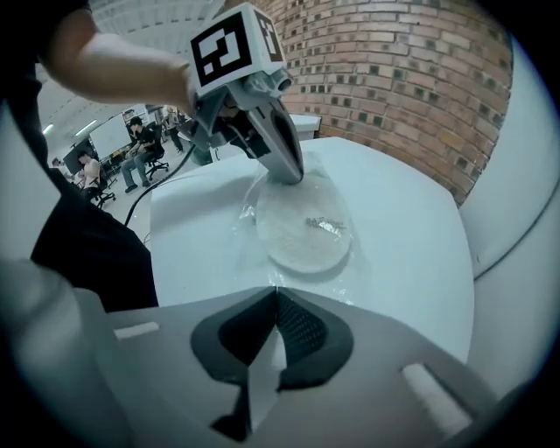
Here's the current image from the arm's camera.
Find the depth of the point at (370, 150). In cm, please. 46.4
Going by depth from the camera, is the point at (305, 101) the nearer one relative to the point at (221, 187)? no
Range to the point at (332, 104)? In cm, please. 55.9
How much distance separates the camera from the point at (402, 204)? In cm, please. 21.3
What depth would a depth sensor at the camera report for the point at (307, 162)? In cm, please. 31.8
